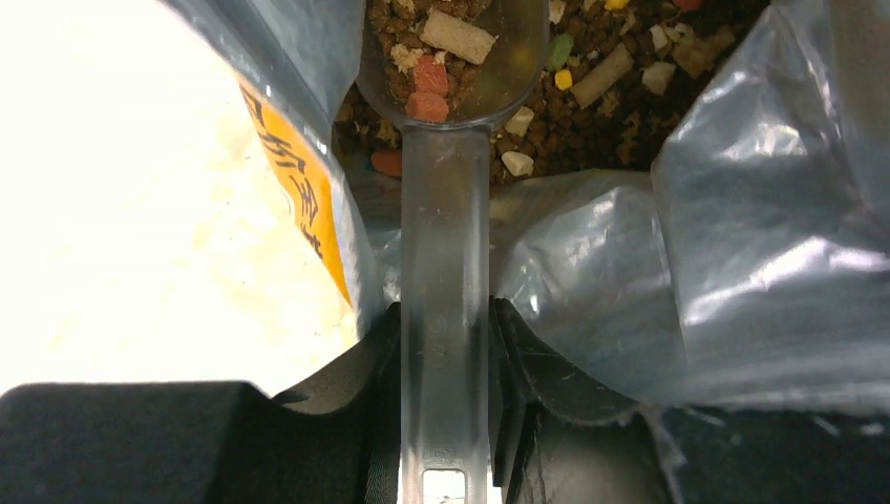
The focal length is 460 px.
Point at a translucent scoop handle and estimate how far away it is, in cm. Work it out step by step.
Location: (443, 154)
Edges: (402, 314), (487, 314)
Size in pixels = 487 - 402 = 85 px
True size: about 2.3 cm
Depth = focal length * true size / size in pixels = 460 * 2.3 / 85 = 12.4 cm
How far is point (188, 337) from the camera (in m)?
0.247
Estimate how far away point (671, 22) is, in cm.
20.1
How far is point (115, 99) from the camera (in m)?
0.251
